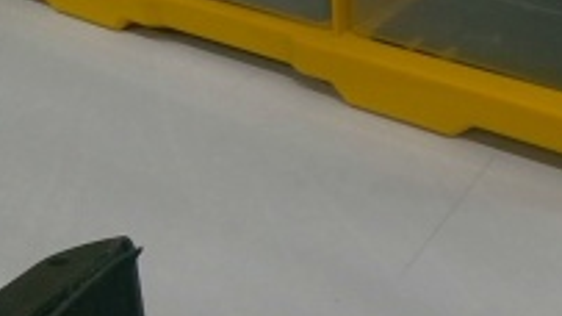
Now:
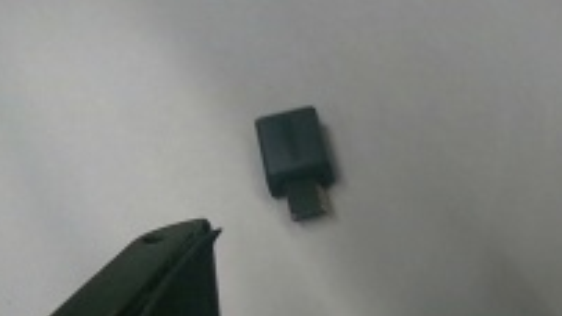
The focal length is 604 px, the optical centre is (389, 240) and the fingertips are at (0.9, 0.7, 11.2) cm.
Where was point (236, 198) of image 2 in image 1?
out of view
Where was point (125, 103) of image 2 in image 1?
out of view
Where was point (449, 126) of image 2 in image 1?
[19, 174]
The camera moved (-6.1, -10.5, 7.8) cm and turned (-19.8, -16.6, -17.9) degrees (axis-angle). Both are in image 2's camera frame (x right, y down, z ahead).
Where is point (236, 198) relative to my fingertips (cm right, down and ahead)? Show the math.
In image 1: out of view, so can't triangulate
Depth ≈ 13.5 cm
Right of the camera = (x - centre x) × depth / focal length = (236 - 389) × 13.5 / 604 = -3.4 cm
Down from the camera = (y - centre y) × depth / focal length = (198 - 240) × 13.5 / 604 = -0.9 cm
Offset = (right, down, depth) - fingertips = (-3.4, -0.9, 13.5) - (0.9, 0.7, 11.2) = (-4.3, -1.6, 2.3) cm
Between the fingers? no
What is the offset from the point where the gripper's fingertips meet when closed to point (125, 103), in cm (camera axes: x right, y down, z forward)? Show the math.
In image 1: out of view, so can't triangulate
Depth ≈ 14.8 cm
Right of the camera = (x - centre x) × depth / focal length = (125 - 389) × 14.8 / 604 = -6.5 cm
Down from the camera = (y - centre y) × depth / focal length = (103 - 240) × 14.8 / 604 = -3.4 cm
Offset = (right, down, depth) - fingertips = (-6.5, -3.4, 14.8) - (0.9, 0.7, 11.2) = (-7.4, -4.1, 3.6) cm
Between the fingers? no
